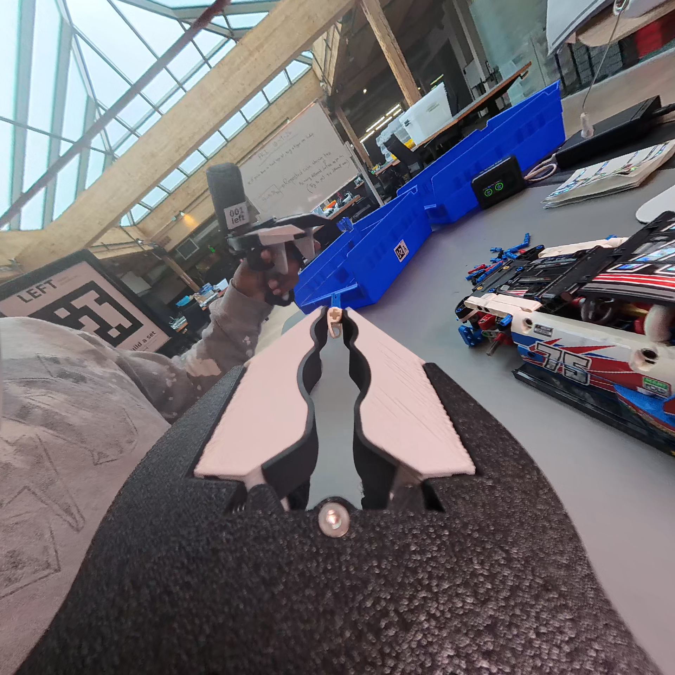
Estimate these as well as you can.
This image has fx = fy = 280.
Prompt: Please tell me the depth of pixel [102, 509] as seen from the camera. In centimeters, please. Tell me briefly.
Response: Pixel [102, 509] has a depth from the camera of 21.1 centimeters.

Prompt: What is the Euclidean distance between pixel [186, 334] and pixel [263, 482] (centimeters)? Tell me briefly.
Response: Taking depth into account, pixel [186, 334] and pixel [263, 482] are 364.9 centimeters apart.

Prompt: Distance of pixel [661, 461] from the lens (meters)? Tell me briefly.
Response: From where the picture was taken, pixel [661, 461] is about 0.133 meters away.

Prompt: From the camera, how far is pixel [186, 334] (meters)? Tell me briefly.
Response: Pixel [186, 334] lies at roughly 3.274 meters from the camera.

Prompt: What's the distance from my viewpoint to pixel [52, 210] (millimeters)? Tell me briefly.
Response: In camera coordinates, pixel [52, 210] has a depth of 4787 millimeters.

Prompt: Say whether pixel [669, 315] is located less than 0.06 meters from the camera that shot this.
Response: no

